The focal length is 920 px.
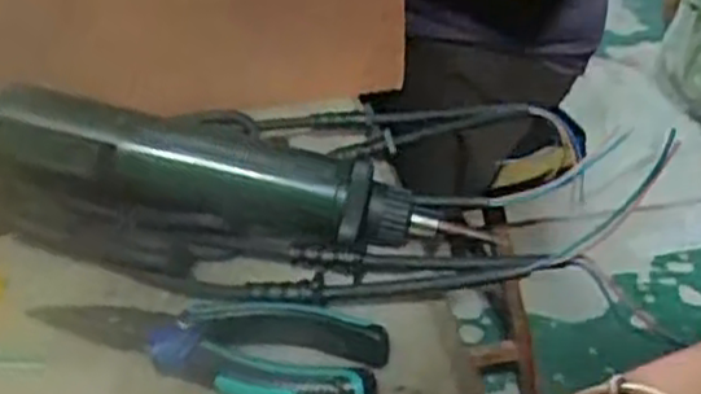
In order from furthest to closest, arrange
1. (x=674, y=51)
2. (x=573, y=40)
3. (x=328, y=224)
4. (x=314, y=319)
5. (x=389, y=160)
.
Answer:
(x=674, y=51)
(x=573, y=40)
(x=389, y=160)
(x=328, y=224)
(x=314, y=319)

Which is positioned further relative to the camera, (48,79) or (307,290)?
(48,79)

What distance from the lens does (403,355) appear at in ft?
1.260

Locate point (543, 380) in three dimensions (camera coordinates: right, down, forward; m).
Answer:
(0.320, 0.305, 1.560)

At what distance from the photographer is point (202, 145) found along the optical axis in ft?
1.427

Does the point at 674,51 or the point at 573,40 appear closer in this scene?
the point at 573,40

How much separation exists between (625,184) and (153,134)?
182.2 centimetres

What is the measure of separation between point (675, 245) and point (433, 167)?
1.076 m

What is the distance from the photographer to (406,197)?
0.445 m

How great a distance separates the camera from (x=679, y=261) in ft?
5.917

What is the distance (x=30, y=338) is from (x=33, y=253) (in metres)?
0.066

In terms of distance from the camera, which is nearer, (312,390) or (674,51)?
(312,390)

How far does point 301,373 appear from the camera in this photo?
353 mm

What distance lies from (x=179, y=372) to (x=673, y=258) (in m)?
1.578

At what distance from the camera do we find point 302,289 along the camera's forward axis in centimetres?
40.3

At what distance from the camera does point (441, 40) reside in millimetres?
1034

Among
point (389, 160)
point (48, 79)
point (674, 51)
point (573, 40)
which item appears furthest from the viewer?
point (674, 51)

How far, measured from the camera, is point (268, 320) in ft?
1.270

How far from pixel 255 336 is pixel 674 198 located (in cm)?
174.5

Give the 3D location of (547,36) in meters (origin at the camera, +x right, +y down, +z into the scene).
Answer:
(0.221, -0.180, 1.059)

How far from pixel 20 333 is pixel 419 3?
2.235ft

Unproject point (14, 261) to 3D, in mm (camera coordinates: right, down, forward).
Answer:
(-166, 32, 447)

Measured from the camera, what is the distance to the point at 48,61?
571 mm
